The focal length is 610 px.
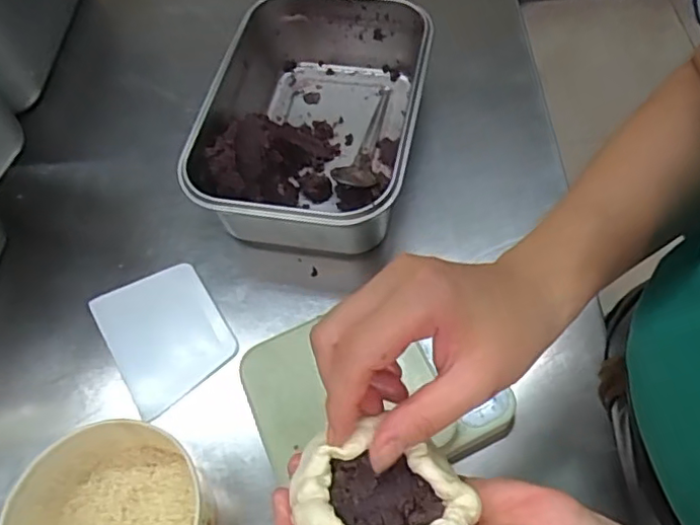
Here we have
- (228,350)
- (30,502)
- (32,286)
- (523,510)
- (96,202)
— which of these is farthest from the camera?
(96,202)

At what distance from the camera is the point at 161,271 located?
1.949 feet

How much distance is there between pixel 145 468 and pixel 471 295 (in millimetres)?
344

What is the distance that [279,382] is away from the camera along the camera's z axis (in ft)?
1.605

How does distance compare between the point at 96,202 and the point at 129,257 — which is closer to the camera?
the point at 129,257

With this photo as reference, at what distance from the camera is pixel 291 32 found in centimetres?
70.0

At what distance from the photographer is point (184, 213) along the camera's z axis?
0.635 m

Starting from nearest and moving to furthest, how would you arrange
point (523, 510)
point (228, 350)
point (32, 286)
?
point (523, 510) → point (228, 350) → point (32, 286)

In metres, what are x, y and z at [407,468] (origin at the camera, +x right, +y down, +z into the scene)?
(0.026, 0.093, 0.273)

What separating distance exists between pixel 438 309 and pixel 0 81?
2.198 ft

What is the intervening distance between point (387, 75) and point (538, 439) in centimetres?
43.6

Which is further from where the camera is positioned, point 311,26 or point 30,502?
point 311,26

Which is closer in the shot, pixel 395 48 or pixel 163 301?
pixel 163 301

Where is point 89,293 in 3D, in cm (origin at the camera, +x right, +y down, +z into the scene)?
(-25.5, 3.0, 62.3)

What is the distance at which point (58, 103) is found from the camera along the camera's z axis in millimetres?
753

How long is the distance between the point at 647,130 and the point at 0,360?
60.7 centimetres

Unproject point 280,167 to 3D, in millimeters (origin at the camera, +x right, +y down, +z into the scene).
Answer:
(-67, -93, 599)

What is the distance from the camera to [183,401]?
1.725ft

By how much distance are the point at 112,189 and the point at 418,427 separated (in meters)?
0.527

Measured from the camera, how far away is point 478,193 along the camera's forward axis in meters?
0.611

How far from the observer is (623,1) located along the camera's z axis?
80.75 inches

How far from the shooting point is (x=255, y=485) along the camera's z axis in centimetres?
49.1

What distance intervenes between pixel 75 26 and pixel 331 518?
80.7 cm
